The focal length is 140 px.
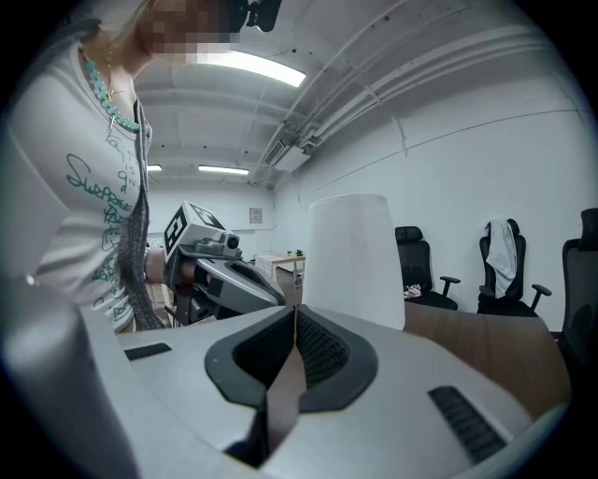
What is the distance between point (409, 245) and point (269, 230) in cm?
438.4

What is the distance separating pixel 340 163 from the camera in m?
2.366

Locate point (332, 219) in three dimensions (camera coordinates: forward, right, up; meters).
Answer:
(0.158, 0.037, 0.022)

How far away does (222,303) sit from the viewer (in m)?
0.127

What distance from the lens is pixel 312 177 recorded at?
309.3 cm

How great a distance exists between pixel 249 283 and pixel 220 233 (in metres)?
0.097

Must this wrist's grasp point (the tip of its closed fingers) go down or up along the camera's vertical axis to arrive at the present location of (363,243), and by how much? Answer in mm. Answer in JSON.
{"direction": "up", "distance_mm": 47}

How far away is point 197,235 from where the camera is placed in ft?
0.506

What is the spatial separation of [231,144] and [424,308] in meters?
4.104

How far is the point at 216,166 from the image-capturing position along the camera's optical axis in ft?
9.382

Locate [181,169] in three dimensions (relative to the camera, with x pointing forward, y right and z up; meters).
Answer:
(3.241, -3.518, 2.045)

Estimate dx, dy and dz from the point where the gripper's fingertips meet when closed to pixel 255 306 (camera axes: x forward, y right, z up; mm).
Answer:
(17, -35, -12)

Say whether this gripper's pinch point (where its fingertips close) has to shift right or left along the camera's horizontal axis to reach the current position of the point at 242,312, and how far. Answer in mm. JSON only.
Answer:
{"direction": "left", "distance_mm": 50}

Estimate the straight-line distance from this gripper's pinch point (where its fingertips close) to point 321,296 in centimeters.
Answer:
6.2

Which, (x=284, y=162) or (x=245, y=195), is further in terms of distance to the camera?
(x=245, y=195)

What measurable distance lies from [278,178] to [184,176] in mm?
2978

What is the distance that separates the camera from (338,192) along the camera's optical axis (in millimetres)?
2451

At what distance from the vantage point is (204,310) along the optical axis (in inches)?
5.80

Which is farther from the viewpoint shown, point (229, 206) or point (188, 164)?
point (229, 206)

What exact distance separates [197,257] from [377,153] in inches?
94.86

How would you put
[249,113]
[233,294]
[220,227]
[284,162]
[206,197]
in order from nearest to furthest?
1. [233,294]
2. [220,227]
3. [249,113]
4. [284,162]
5. [206,197]

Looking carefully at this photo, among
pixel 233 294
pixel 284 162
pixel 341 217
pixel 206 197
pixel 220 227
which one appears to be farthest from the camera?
pixel 206 197

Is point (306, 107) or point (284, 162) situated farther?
point (284, 162)

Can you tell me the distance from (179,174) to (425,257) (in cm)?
572.3

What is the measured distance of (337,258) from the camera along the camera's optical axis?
0.495ft

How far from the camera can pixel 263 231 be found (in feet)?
16.166

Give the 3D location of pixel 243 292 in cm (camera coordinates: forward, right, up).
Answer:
(12.5, -5.4, -5.1)
